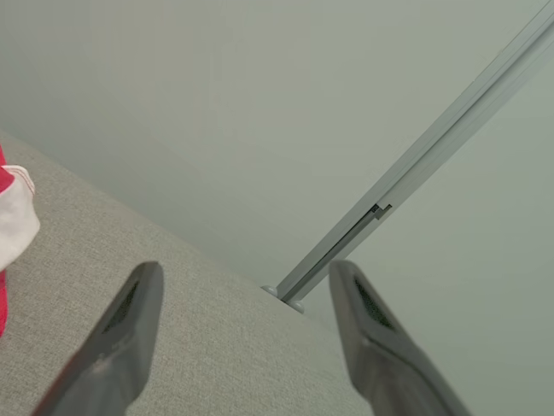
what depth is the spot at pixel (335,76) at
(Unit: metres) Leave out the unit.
0.652
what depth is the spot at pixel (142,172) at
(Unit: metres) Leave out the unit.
0.690
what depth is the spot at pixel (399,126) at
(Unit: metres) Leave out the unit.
0.697
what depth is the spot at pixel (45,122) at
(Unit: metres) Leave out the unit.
0.640
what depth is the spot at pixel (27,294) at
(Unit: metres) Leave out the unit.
0.251
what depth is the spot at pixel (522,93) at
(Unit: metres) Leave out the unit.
0.695
